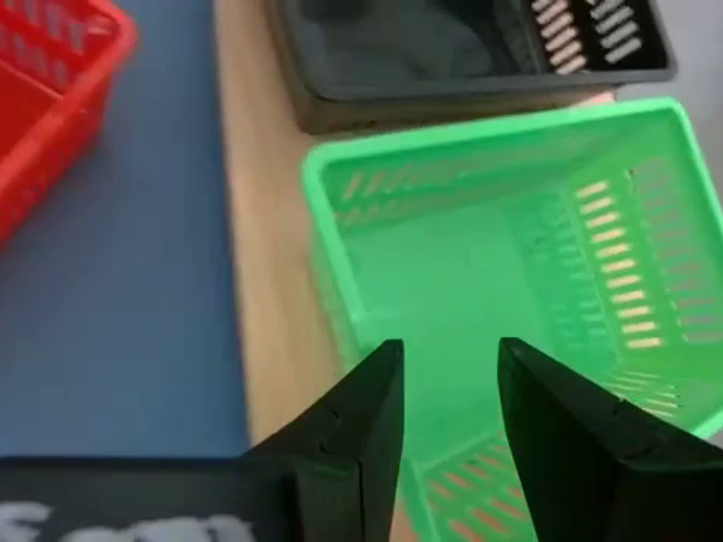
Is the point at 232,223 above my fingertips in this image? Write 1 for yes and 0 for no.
1.
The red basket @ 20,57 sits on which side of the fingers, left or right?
Confirmed: left.
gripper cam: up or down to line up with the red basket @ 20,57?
The answer is up.
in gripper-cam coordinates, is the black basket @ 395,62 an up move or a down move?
In the picture, up.
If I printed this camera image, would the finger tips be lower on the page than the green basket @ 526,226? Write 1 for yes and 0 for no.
1.
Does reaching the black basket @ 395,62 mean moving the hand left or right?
For the black basket @ 395,62, it's left.
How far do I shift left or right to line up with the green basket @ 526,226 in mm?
Probably 46 millimeters right.
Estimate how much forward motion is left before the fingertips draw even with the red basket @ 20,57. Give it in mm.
The red basket @ 20,57 is 98 millimeters ahead.
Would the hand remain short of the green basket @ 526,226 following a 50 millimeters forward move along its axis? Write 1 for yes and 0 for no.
1
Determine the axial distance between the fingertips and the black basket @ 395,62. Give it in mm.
The black basket @ 395,62: 135 millimeters.
